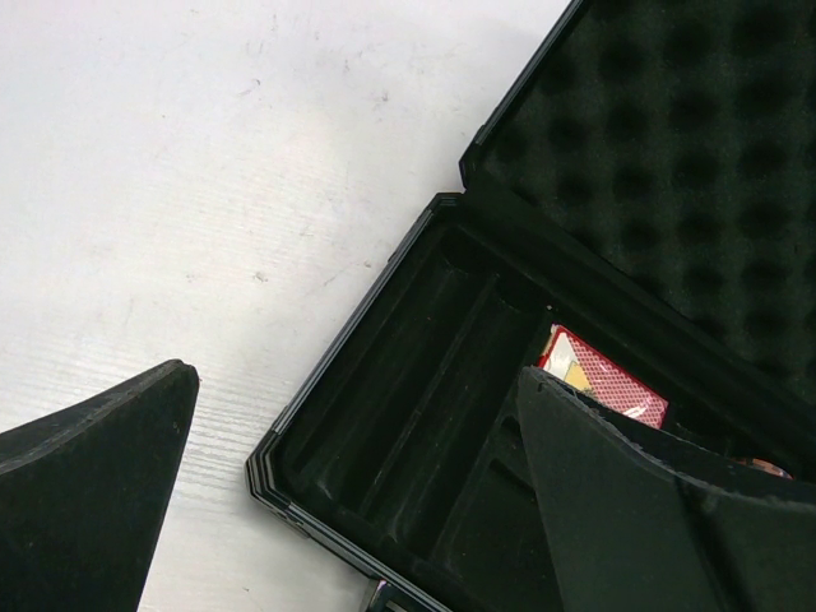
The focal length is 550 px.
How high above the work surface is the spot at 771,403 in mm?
53 mm.
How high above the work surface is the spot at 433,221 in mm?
48 mm.
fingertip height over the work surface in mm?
172 mm.
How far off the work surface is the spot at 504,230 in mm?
51 mm.
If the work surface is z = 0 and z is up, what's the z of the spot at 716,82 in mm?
143 mm.
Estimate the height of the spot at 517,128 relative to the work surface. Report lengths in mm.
82 mm.
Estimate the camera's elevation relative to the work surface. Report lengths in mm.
313 mm.
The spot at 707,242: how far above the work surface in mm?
85 mm.
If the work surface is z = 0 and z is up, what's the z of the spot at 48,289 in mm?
0 mm.
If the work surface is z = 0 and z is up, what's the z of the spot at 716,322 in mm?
56 mm.
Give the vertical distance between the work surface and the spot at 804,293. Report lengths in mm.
92 mm.
